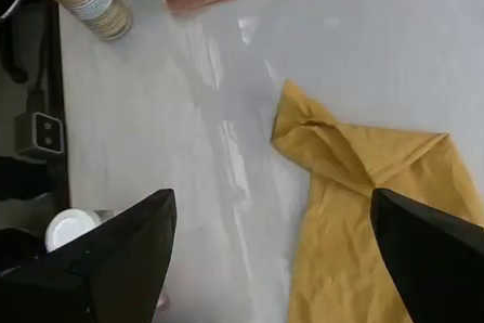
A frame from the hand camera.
L/R of the white lid w.r.t. gripper - left
the white lid axial distance ahead of gripper - 0.157 meters
the white lid vertical displacement from fingertip boresight, wrist camera - down by 0.110 meters
